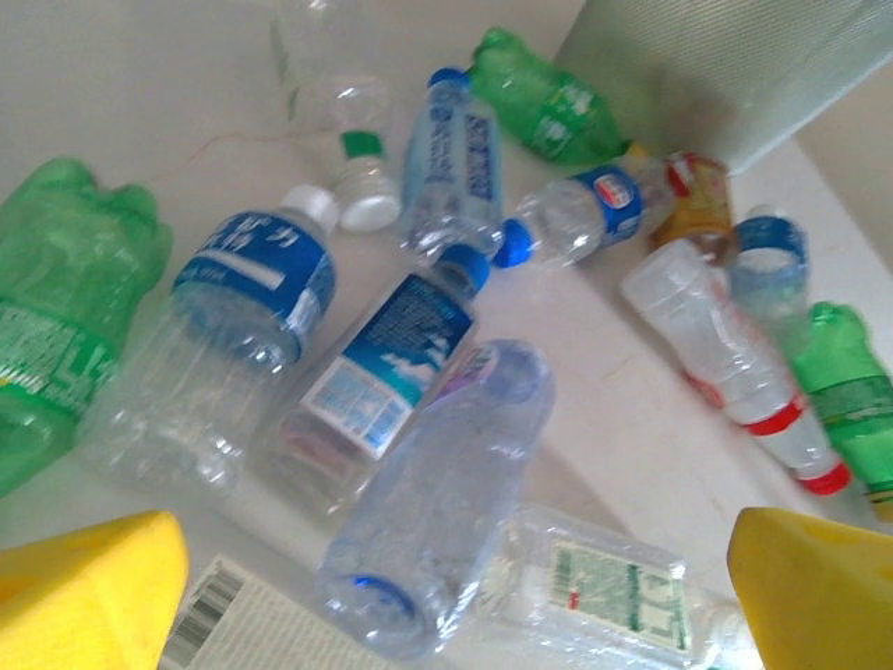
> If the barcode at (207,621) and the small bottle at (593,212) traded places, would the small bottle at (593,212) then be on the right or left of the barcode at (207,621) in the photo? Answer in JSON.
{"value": "left"}
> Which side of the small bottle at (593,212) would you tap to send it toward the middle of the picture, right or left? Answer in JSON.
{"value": "right"}
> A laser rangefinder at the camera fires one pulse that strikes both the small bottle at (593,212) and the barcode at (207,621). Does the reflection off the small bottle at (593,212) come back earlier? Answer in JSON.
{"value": "no"}
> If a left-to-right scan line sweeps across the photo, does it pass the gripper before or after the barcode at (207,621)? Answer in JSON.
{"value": "after"}
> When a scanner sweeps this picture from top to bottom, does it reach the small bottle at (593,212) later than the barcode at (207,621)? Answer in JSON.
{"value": "no"}
